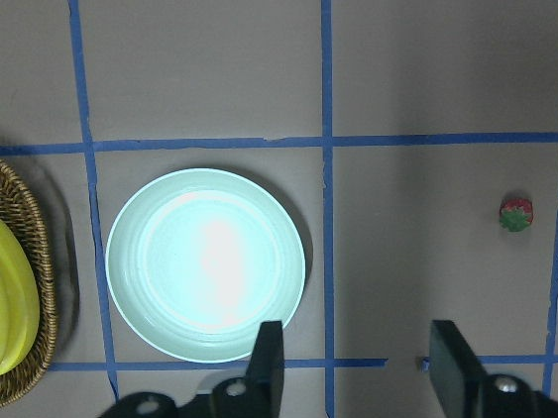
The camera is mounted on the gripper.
the plate at x=205, y=262 offset left or right of the jaws	left 14.1 cm
remaining stroke from the fingertips to the plate at x=205, y=262	30.8 cm
